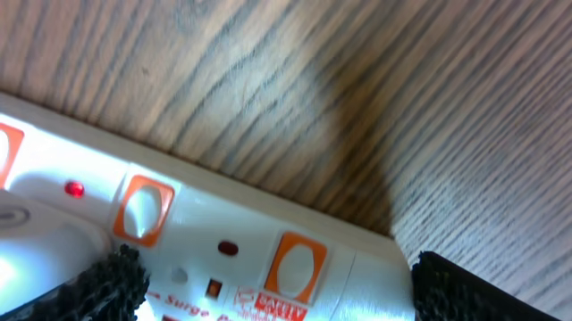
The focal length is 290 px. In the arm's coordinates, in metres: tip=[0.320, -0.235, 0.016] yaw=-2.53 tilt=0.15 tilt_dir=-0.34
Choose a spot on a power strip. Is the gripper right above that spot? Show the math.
Power strip: pixel (251, 258)
Spot straight below the gripper: (282, 265)
Error right in the picture ≈ -0.010 m
Error up in the picture ≈ 0.002 m
Picture right, in the arm's axes = (cos(yaw), sin(yaw)) = (cos(-2.53), sin(-2.53)) = (-0.819, -0.574)
Picture up, in the arm's axes = (-sin(yaw), cos(yaw)) = (0.574, -0.819)
Move = error right × picture right + error up × picture up = -0.010 × (-0.819, -0.574) + 0.002 × (0.574, -0.819) = (0.009, 0.004) m
New position = tip + move = (0.320, -0.235) + (0.009, 0.004) = (0.329, -0.231) m
Length of the move = √(0.009² + 0.004²) = 0.010 m
Lined up (within 0.02 m)? 0.010 < 0.02, so yes
